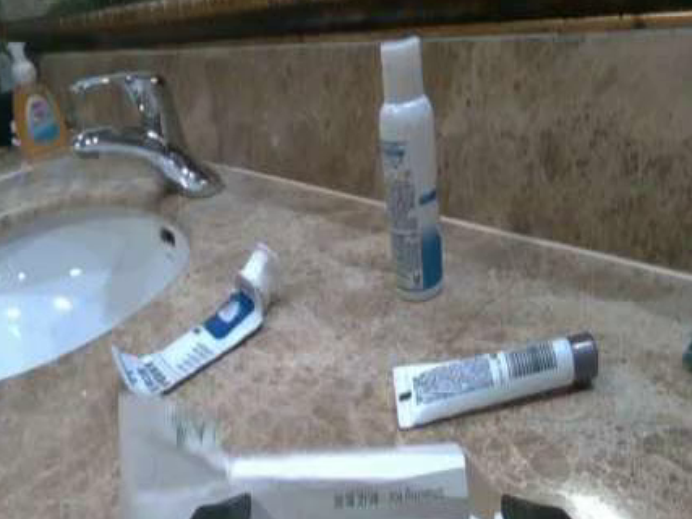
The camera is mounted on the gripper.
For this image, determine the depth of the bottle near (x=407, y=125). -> It's about 360 millimeters away.
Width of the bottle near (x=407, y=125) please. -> That'd be about 36 millimeters.
